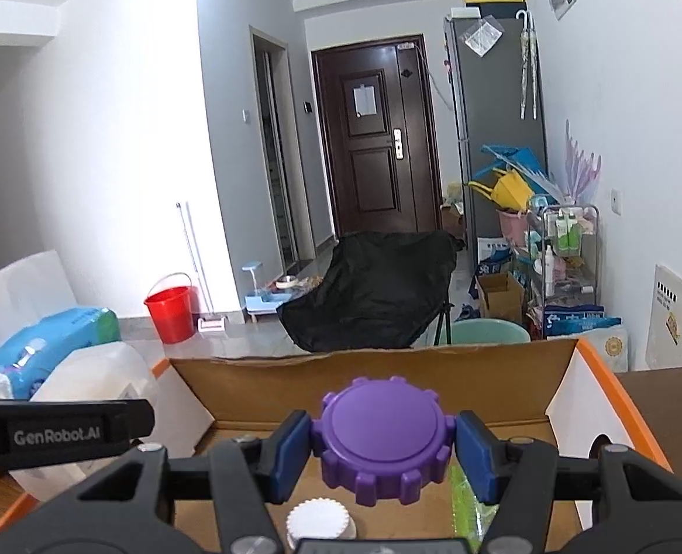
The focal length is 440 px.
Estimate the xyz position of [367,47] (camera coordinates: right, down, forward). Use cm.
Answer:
(21.9, -243.8, 414.6)

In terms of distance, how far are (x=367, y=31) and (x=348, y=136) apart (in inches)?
46.17

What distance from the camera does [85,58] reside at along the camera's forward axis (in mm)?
2496

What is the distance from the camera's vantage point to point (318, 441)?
0.131 m

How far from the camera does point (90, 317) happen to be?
1.135 feet

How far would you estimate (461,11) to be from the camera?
2.344 metres

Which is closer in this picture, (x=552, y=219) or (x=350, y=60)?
(x=552, y=219)

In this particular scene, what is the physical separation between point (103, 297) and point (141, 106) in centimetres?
147.3

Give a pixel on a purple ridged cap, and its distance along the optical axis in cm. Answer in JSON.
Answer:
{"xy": [385, 442], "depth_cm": 12.7}

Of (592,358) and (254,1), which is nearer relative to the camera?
(592,358)

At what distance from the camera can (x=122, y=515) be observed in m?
0.058

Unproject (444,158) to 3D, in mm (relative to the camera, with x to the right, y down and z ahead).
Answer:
(1045, -1234, 4299)

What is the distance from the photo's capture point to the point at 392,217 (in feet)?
15.184

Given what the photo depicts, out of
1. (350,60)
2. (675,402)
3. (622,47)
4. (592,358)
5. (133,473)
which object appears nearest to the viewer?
(133,473)

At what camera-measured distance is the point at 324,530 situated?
0.213 metres

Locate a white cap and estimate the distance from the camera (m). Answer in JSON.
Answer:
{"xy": [318, 520], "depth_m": 0.220}

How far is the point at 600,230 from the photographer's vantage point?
157.3cm

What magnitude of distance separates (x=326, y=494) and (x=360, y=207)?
4.504 meters

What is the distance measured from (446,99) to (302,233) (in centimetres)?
201.1
